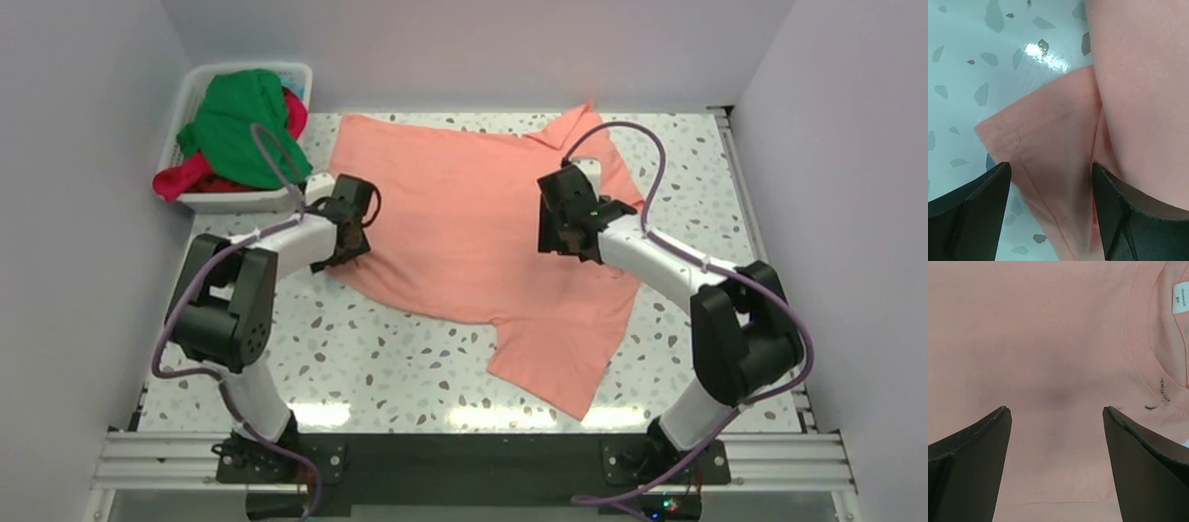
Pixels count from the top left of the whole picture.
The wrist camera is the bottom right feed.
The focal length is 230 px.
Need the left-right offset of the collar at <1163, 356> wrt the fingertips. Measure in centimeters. 10.2 to the right
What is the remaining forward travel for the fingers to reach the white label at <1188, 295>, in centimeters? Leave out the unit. 11.3
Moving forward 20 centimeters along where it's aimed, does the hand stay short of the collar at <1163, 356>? No.
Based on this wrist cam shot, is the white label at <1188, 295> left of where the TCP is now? No.
